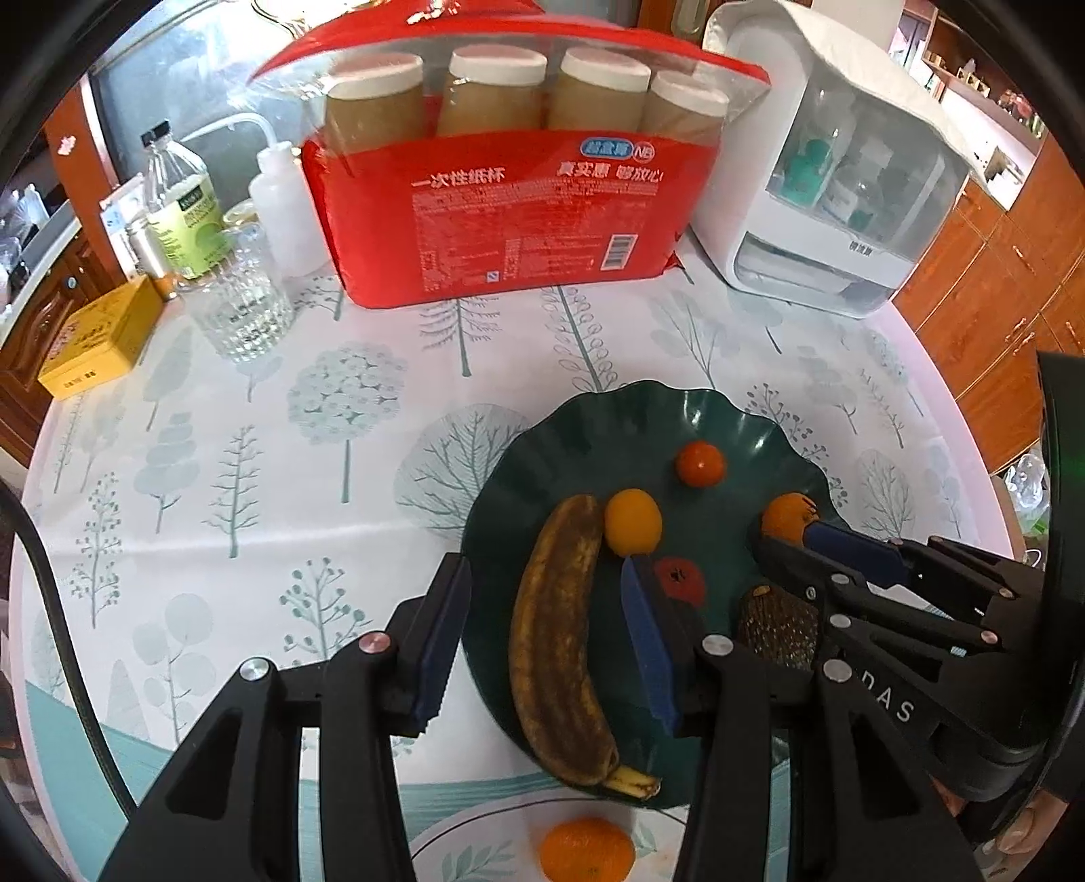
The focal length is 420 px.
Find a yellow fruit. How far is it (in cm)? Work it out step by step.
Position in the image: (630, 519)
Endpoints: (604, 522), (662, 522)
Size in pixels = 662 - 604 = 58 px
Actual size ≈ 3.0 cm
Depth = focal length · actual size / size in pixels = 420 · 3.0 / 58 = 21.7 cm
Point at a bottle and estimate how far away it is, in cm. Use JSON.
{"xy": [280, 194], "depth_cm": 23.7}
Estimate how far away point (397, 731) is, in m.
0.067
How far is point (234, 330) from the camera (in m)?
0.251
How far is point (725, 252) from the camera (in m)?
0.316
